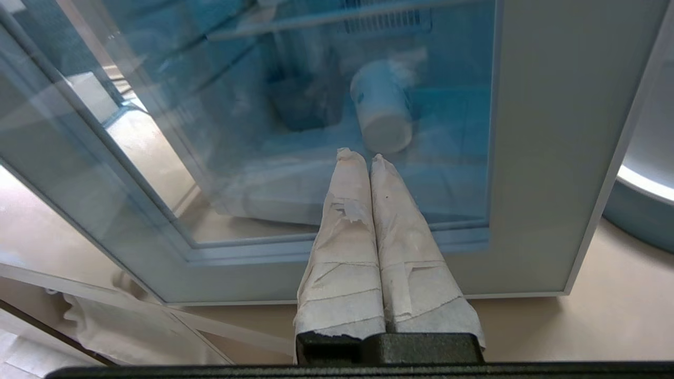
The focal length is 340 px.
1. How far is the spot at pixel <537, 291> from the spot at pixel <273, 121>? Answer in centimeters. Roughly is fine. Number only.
36
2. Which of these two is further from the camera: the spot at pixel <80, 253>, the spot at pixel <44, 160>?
spot at pixel <80, 253>
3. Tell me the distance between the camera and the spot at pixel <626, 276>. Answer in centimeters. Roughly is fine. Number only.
27
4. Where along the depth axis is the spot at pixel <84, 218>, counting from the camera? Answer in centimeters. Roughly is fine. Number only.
28
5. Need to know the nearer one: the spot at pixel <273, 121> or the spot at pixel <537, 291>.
spot at pixel <537, 291>
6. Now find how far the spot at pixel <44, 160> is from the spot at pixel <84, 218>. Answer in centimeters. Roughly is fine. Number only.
5
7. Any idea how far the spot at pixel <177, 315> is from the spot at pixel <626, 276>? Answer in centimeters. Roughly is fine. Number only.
42
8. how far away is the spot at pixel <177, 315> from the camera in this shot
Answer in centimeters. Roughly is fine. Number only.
37
